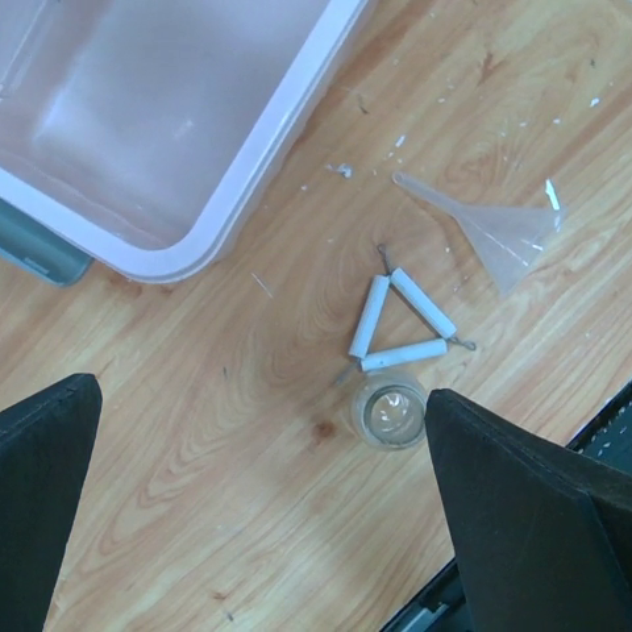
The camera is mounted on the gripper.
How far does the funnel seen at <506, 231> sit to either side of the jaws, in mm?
154 mm right.
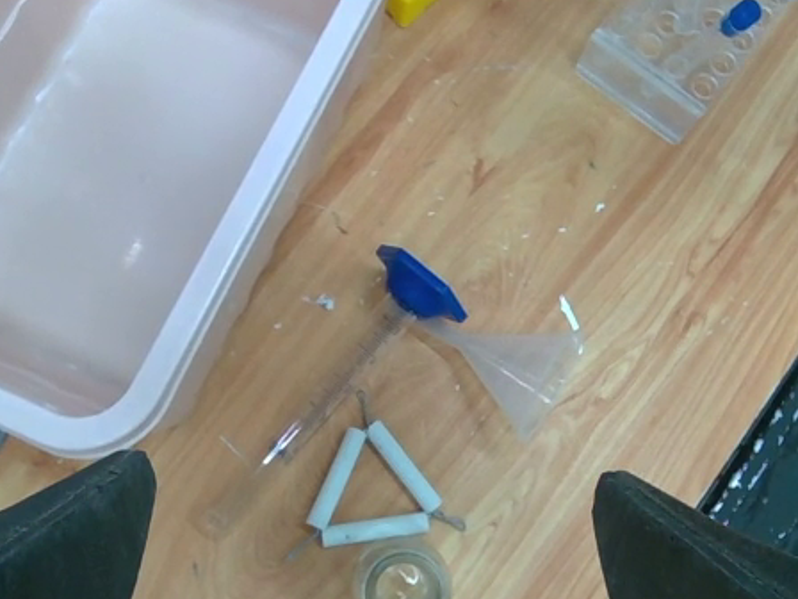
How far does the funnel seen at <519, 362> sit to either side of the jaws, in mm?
76 mm right.
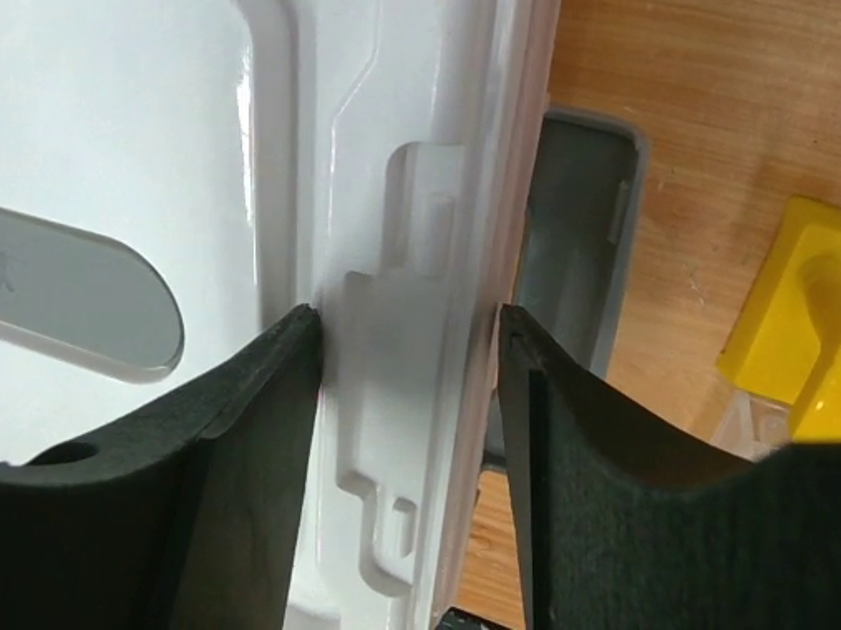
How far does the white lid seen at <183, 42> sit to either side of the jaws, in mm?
40 mm left.
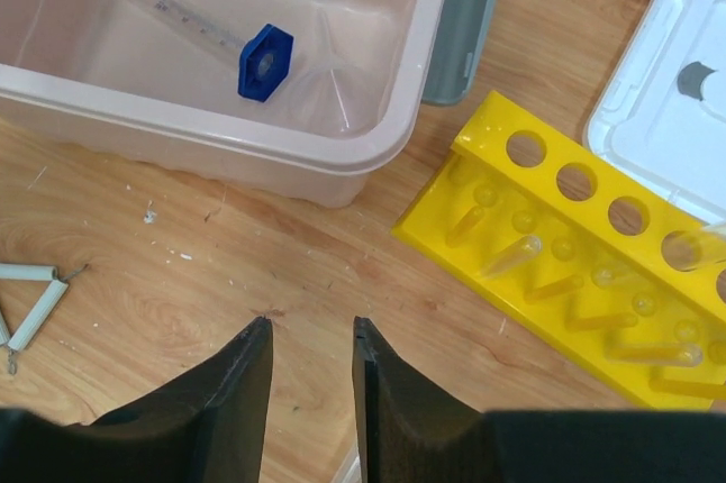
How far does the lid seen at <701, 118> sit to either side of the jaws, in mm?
278 mm right.
